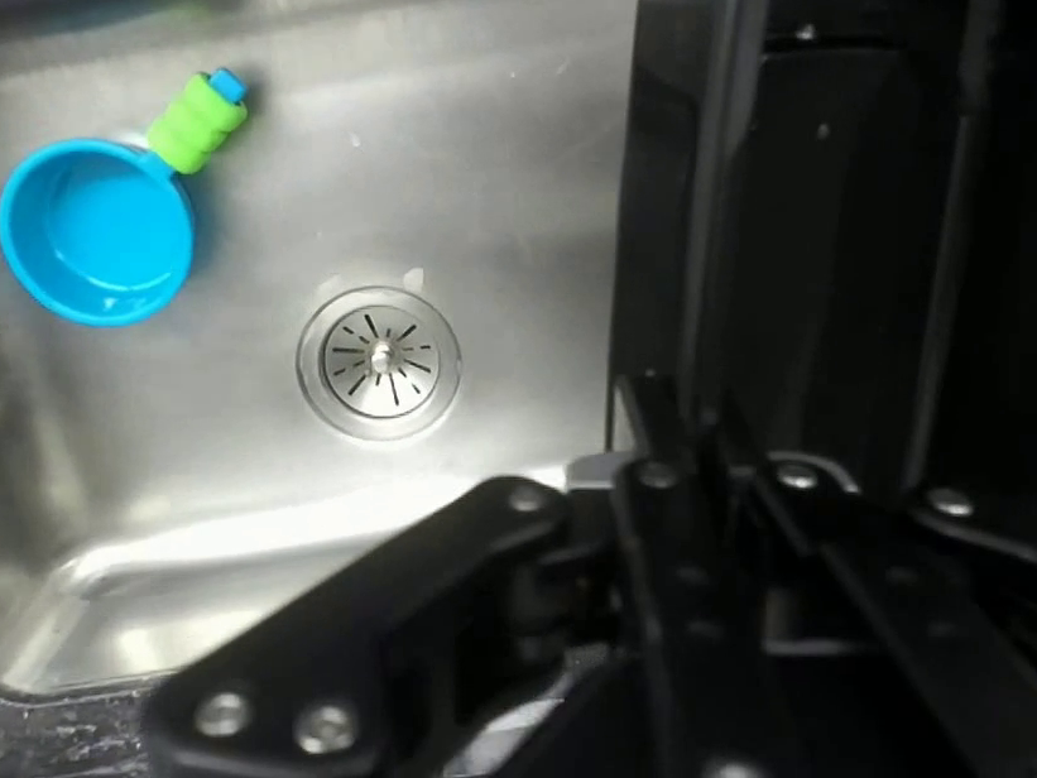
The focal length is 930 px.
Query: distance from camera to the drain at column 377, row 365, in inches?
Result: About 26.0 in.
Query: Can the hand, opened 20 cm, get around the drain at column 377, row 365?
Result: yes
